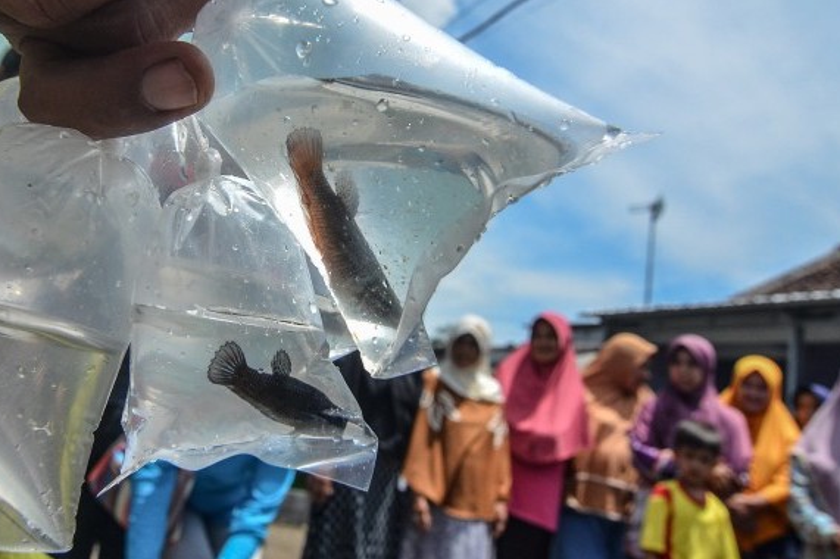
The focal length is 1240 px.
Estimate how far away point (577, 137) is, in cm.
148.1
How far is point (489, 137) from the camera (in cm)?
147.7
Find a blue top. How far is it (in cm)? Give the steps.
Location: (218, 506)
Edges: (127, 534), (292, 484)
Size in pixels = sqrt((292 - 127)**2 + (534 - 484)**2) = 172 px
Real size ~ 48.6 cm
Depth = focal length * real size / size in pixels = 1240 * 48.6 / 172 = 350.4 cm
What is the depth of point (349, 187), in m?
1.477
